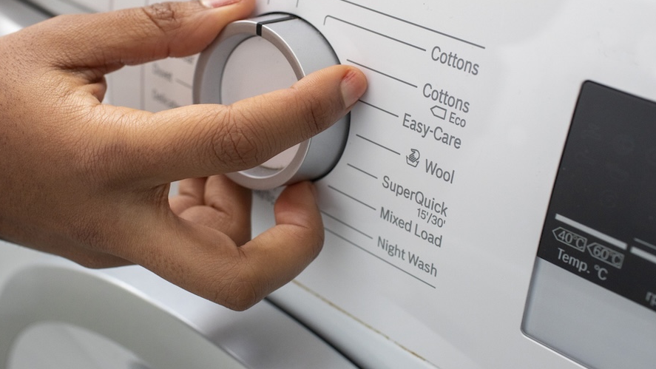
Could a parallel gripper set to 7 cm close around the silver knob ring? Yes.
